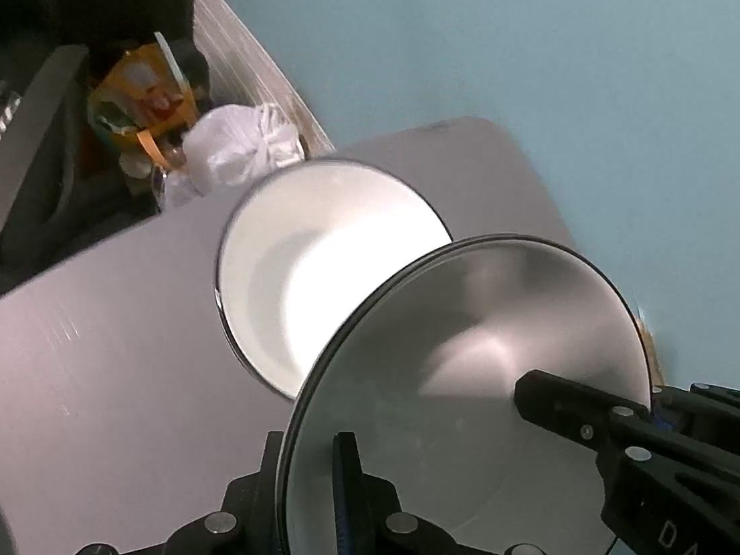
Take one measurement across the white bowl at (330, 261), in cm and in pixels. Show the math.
Real size ≈ 10.6 cm
Edges: (229, 338), (391, 175)
Size in pixels = sqrt((391 - 229)^2 + (338 - 175)^2) = 230 px
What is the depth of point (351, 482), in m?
0.096
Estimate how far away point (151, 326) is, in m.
0.225
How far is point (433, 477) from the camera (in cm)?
13.2
